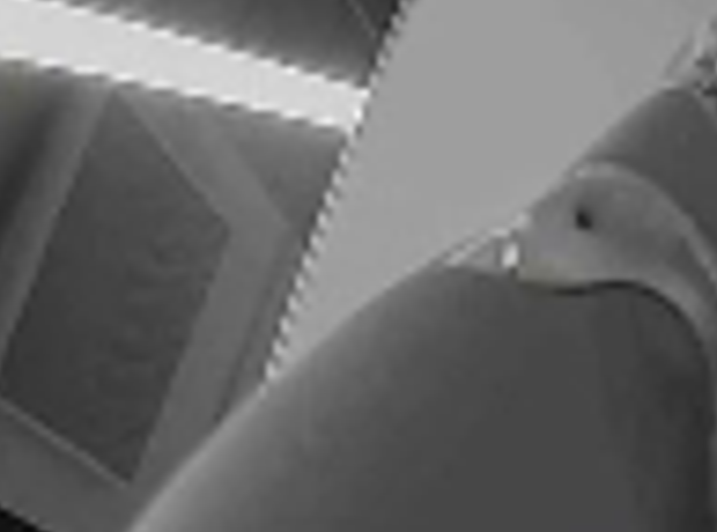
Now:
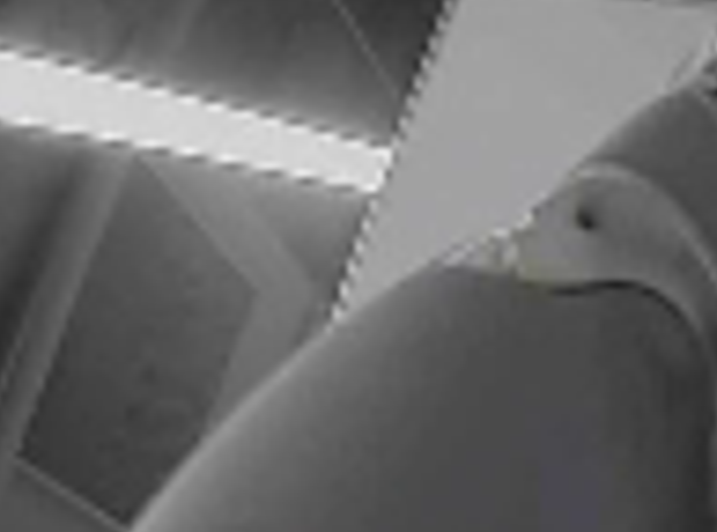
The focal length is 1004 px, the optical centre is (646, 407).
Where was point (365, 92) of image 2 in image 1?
[343, 30]
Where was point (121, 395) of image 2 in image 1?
[96, 330]
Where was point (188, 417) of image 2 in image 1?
[162, 353]
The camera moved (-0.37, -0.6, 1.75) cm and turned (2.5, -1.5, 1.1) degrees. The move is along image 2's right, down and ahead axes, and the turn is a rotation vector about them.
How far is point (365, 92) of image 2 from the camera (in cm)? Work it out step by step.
In image 1: (343, 30)
Lens distortion: too large to triangulate
Depth ~ 339.3 cm
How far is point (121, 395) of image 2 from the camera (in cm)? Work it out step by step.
In image 1: (96, 330)
Lens distortion: too large to triangulate
Depth ~ 269.0 cm
